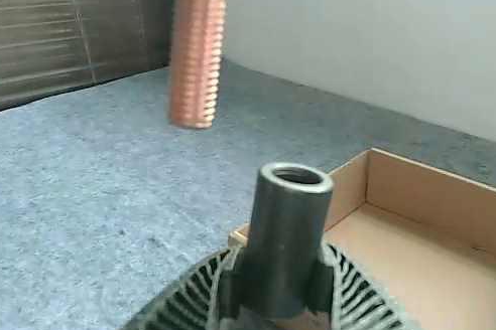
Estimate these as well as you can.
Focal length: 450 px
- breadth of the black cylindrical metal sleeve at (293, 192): 1.8 centimetres
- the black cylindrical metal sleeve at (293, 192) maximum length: 3.9 centimetres
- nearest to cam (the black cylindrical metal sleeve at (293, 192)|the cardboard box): The black cylindrical metal sleeve
